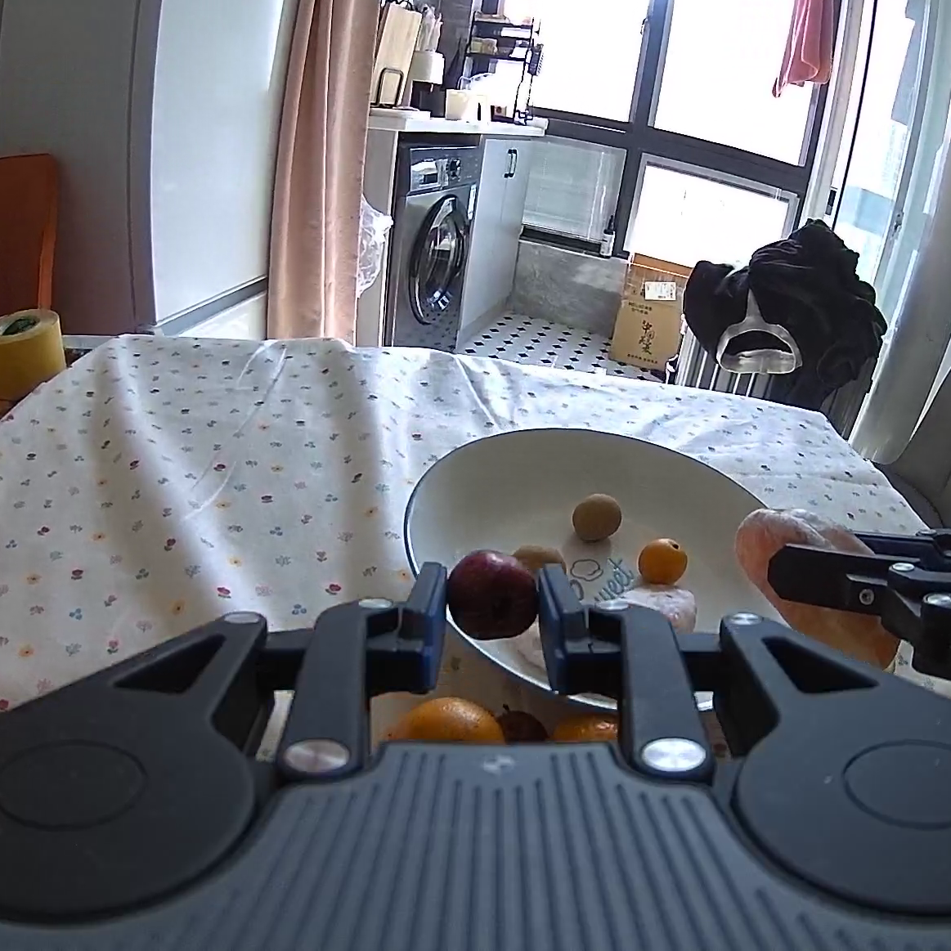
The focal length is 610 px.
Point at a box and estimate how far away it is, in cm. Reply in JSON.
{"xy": [646, 336], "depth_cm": 243.8}
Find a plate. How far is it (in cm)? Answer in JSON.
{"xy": [509, 491], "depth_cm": 33.7}
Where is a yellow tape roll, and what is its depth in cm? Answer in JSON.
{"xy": [19, 347], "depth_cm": 36.4}
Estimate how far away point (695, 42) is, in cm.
218.1
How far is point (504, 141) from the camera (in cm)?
220.9
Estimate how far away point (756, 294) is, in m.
1.155
